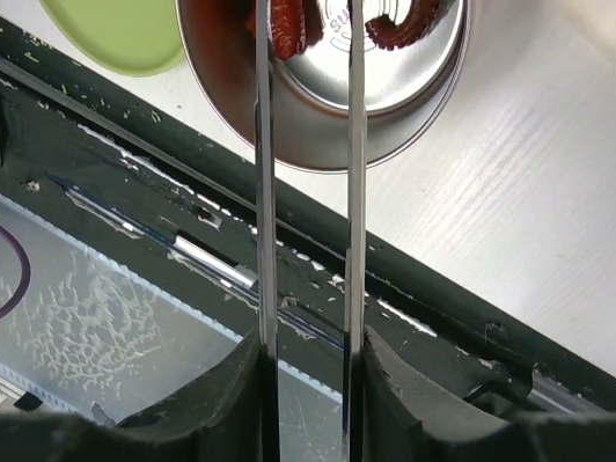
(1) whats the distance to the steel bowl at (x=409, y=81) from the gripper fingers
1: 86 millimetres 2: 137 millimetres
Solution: 2
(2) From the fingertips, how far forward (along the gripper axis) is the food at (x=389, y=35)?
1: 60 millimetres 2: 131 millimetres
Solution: 2
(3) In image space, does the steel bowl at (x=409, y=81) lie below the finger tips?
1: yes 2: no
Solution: 2
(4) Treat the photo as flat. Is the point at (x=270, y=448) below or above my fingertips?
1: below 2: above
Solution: 1
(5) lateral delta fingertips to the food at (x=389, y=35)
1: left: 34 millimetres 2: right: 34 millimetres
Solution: 2
